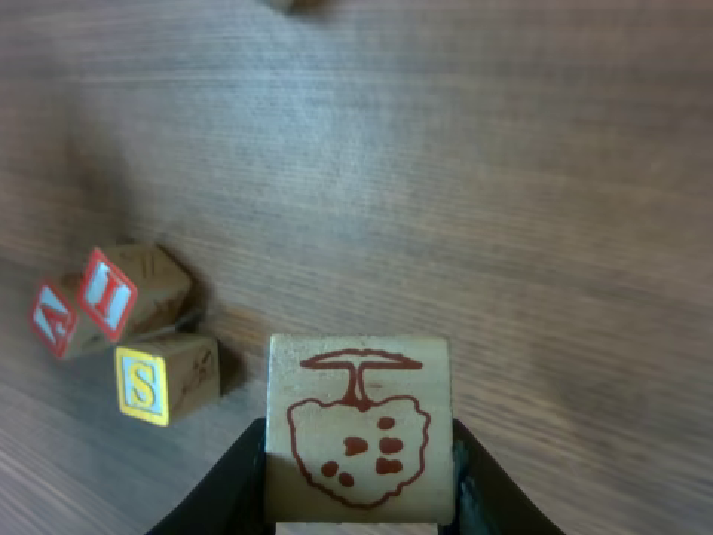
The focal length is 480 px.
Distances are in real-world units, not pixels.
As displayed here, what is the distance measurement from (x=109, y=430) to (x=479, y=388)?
0.20 m

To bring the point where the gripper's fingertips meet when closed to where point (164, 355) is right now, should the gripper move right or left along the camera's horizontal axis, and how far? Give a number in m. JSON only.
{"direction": "left", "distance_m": 0.076}

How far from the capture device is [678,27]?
0.13 m

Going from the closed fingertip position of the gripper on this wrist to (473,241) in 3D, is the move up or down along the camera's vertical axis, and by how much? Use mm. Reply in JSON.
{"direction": "up", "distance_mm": 43}

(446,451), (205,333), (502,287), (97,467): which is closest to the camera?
(446,451)

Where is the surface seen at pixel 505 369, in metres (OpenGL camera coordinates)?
(0.050, -0.034, -0.160)

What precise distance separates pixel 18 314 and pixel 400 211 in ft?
0.82

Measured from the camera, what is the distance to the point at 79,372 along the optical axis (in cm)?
26.5

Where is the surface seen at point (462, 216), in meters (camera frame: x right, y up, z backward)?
(0.035, 0.017, -0.160)

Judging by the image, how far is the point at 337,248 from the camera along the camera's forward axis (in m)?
0.18

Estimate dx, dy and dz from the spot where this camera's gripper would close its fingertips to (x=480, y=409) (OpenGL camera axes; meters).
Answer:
(0.042, -0.014, -0.070)

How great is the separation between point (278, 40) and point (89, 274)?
0.405ft

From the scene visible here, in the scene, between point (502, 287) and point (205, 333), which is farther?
point (205, 333)

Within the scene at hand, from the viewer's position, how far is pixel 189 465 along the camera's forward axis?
0.770ft

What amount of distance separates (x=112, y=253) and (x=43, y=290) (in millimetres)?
48

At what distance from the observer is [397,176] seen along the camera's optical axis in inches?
6.61

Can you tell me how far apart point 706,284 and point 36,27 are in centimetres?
31.2

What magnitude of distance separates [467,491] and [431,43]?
0.450ft

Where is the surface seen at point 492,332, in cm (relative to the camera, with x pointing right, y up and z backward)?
(4.5, -2.2, -16.0)

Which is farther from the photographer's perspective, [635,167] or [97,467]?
[97,467]

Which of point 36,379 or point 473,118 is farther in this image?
point 36,379

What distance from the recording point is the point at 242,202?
0.20 m

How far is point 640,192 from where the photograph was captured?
0.14 m

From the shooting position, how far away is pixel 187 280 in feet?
0.71

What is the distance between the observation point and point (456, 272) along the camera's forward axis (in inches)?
6.42

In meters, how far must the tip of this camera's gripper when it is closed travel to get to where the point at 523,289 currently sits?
0.08

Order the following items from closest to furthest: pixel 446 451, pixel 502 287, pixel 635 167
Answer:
pixel 446 451 < pixel 635 167 < pixel 502 287
